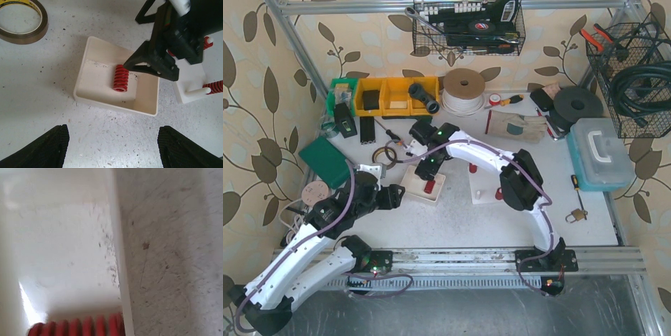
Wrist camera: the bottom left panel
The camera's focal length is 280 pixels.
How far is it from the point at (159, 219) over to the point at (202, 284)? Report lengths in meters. ~0.048 m.
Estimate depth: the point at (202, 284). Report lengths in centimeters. ~16.8 cm.
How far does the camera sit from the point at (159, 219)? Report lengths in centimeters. ~16.7 cm.
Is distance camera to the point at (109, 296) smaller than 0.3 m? Yes.
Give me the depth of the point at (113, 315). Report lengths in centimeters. ~16.5 cm.
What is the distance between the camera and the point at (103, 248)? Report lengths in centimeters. ~17.1 cm.
